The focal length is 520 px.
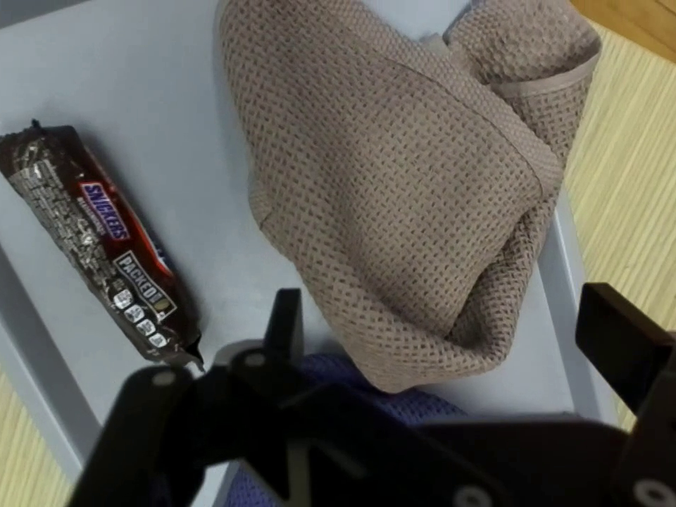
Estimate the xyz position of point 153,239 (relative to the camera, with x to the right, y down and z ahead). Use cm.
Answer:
(-9.4, -0.7, 26.5)

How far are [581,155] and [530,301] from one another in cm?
9.0

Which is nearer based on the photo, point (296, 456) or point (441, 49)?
point (296, 456)

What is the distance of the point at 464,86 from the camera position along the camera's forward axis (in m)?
0.258

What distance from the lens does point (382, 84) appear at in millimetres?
256

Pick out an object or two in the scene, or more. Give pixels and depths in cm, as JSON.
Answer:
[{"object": "wrapper", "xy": [100, 246], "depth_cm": 23.5}]

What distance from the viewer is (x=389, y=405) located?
0.275 m

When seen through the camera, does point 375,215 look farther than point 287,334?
Yes

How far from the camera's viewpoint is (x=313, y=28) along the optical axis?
0.250 meters

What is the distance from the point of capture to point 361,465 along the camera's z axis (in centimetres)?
8.0

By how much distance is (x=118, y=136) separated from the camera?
9.85 inches

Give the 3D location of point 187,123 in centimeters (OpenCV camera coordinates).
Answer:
(-7.4, -6.4, 25.4)

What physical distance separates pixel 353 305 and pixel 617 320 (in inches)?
4.65

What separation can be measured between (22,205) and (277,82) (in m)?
0.136

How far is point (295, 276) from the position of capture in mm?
283

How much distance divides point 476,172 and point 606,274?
0.408 feet

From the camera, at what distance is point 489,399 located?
321 mm

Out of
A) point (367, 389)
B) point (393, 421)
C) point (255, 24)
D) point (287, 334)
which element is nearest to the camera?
point (393, 421)
